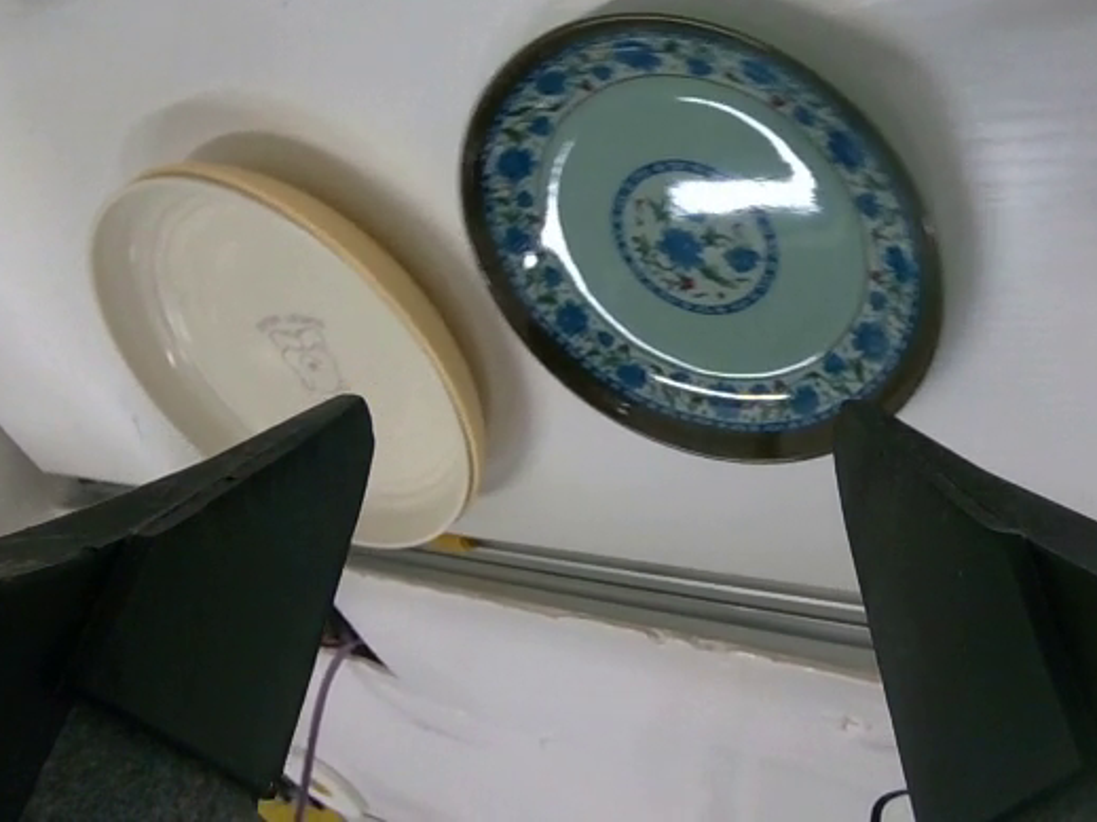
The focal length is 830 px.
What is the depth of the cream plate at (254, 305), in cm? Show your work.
Real size ≈ 18.9 cm
Edges: (128, 186), (457, 515)
Size in the image = √((457 − 128)² + (515 − 186)²) = 465 px
Depth = focal length × real size ÷ size in the image = 830 × 18.9 ÷ 465 = 33.7 cm
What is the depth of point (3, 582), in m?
0.066
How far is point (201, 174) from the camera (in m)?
0.303
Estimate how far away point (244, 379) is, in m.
0.402
